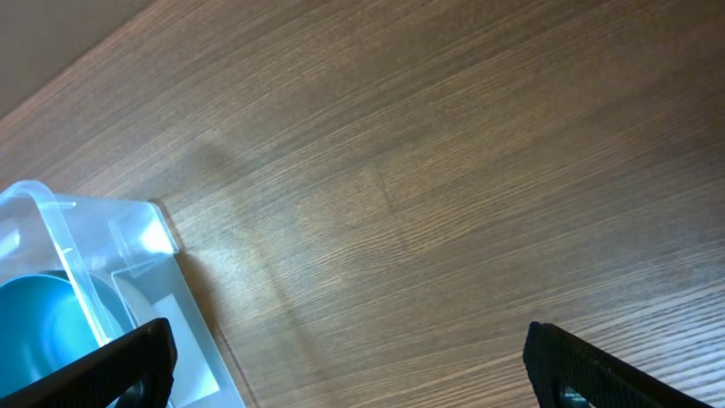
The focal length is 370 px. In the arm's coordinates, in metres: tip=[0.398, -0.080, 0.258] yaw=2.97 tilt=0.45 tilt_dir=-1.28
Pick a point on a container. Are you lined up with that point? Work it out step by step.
Container: pixel (99, 239)
Going straight down, the gripper lands at: (418, 232)
Error right in the image ~ -0.283 m
Error up in the image ~ -0.006 m
Image right, in the arm's axes = (cos(yaw), sin(yaw)) = (cos(2.97), sin(2.97)) = (-0.985, 0.171)
Image up, in the arm's axes = (-sin(yaw), cos(yaw)) = (-0.171, -0.985)
Move = error right * image right + error up * image up = -0.283 * (-0.985, 0.171) + (-0.006) * (-0.171, -0.985) = (0.280, -0.042) m
New position = tip + move = (0.398, -0.080) + (0.280, -0.042) = (0.678, -0.122) m
Distance to move = sqrt(0.280**2 + (-0.042)**2) = 0.283 m
Lined up (within 0.02 m)? 0.283 >= 0.02, so no
